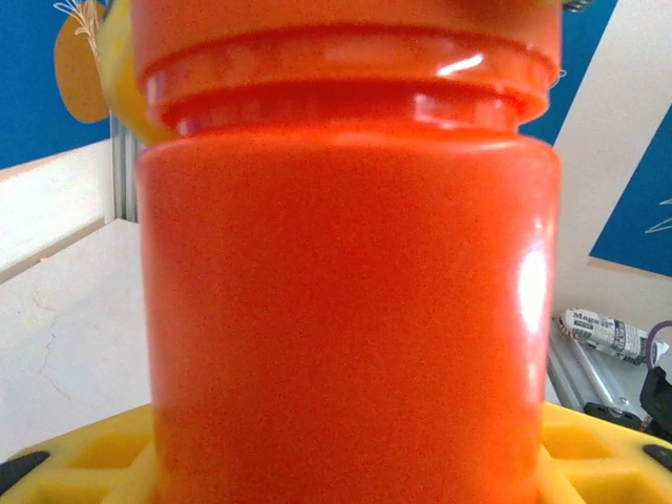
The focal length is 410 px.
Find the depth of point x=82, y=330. Roughly 455 millimeters.
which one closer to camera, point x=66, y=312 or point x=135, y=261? Point x=66, y=312 is closer.
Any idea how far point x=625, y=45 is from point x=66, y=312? Just about 774 millimeters.
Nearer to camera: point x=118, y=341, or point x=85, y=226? Point x=118, y=341 sits closer.
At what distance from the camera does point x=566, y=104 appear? About 573 millimeters.
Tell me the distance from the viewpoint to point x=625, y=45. Maybe 536 millimeters.
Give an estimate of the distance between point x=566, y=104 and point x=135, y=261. It's about 652 millimeters.
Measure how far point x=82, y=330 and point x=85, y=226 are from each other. Around 265 millimeters.
